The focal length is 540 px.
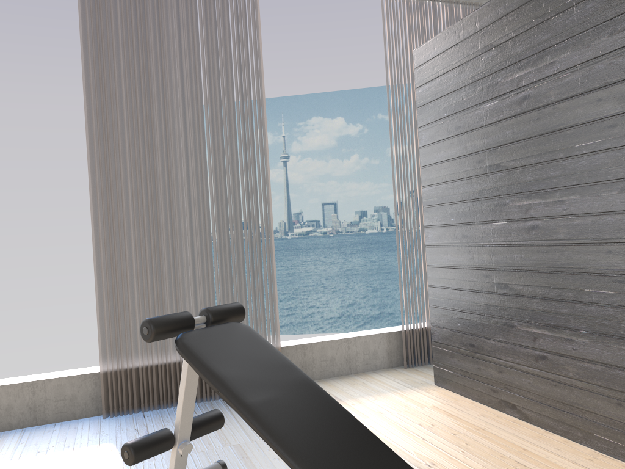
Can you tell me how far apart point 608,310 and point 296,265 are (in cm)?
3124

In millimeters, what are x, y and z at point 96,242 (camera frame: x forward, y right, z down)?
(3207, -1278, 49)

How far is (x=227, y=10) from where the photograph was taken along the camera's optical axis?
11.6 feet

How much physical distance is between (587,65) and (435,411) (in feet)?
6.11

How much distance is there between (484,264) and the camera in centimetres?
293

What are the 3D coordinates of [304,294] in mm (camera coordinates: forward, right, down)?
(33261, -506, 3694)

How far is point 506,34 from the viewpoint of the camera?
2.68 m

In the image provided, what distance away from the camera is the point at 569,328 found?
7.94 feet

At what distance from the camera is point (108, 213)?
322 centimetres

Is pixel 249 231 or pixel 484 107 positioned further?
pixel 249 231

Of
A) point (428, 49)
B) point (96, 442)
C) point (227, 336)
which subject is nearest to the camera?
point (227, 336)

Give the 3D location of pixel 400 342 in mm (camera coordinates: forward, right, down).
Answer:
(3986, 650, 798)

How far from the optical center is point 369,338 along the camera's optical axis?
3.90 metres

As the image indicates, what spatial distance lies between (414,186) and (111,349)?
7.63 ft

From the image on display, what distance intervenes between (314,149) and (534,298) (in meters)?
31.0

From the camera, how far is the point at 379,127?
3248cm

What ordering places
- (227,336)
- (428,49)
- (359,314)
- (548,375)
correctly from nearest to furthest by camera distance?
1. (227,336)
2. (548,375)
3. (428,49)
4. (359,314)

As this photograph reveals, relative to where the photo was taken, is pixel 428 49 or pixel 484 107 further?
pixel 428 49

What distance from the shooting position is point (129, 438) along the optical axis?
283 centimetres

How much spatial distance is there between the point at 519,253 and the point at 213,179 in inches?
73.9

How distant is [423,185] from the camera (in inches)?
135

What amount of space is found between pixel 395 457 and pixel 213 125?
2467 mm

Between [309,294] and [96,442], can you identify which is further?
[309,294]
